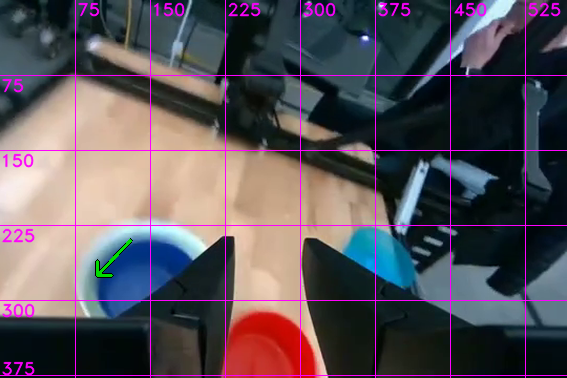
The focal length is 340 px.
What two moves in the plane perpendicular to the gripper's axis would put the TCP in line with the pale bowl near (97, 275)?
To aim the arm at the pale bowl near (97, 275), jog it 16.9 cm left and 16.4 cm down.
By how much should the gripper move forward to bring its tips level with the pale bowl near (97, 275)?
The axial distance from the jaws to the pale bowl near (97, 275) is 23.2 cm.
